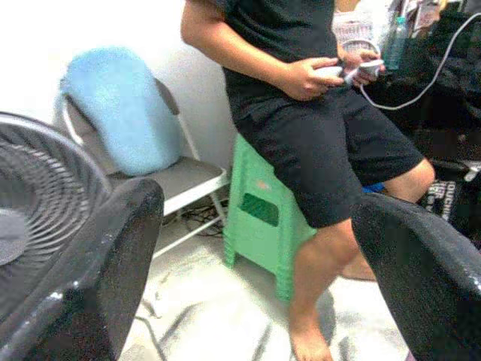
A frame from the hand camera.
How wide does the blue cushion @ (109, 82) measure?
9.8 in
